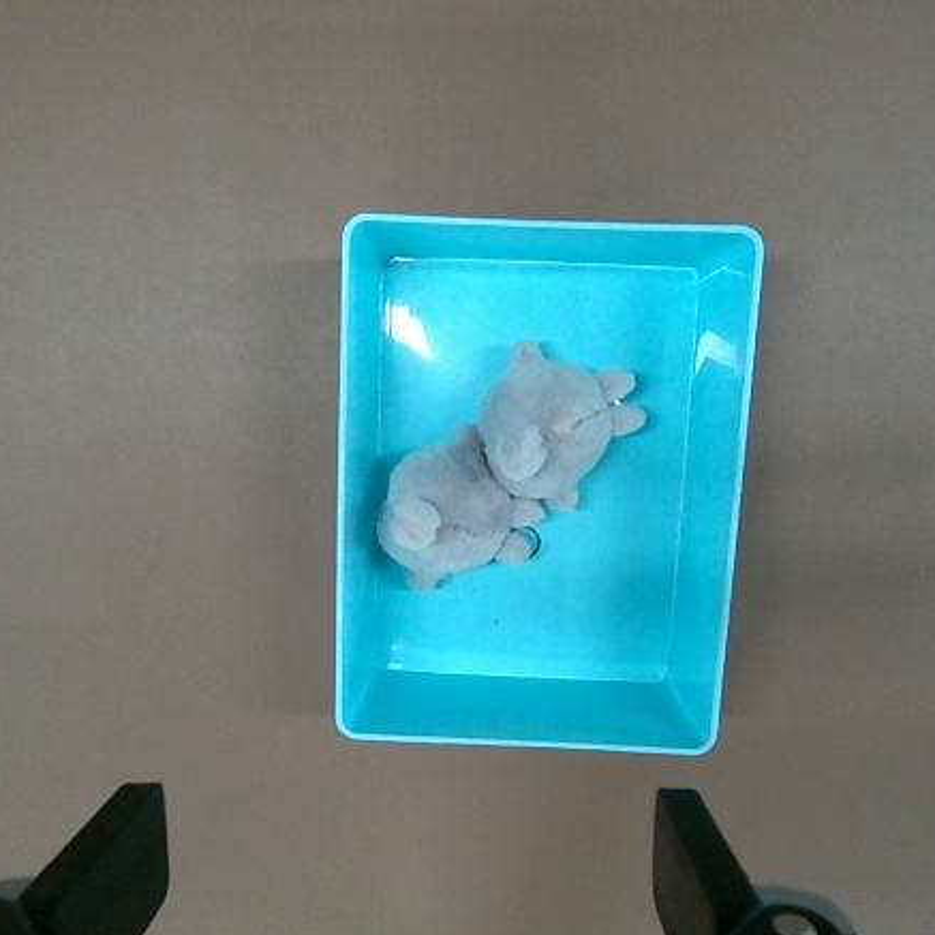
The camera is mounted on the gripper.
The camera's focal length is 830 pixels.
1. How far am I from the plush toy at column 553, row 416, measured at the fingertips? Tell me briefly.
About 37.7 cm from the plush toy at column 553, row 416.
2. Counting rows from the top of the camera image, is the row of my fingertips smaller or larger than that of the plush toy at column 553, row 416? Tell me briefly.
The row number is larger for the fingertips.
